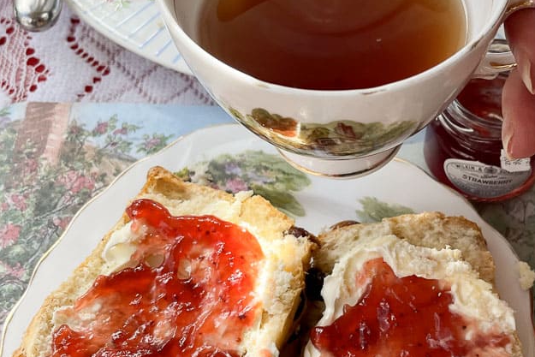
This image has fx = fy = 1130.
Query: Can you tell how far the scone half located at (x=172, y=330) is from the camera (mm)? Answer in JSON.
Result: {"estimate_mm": 346}
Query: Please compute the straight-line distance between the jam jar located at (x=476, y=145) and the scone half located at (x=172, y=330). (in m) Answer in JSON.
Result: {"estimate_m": 0.121}
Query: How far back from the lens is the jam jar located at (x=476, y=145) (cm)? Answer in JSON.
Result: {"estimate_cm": 38.8}
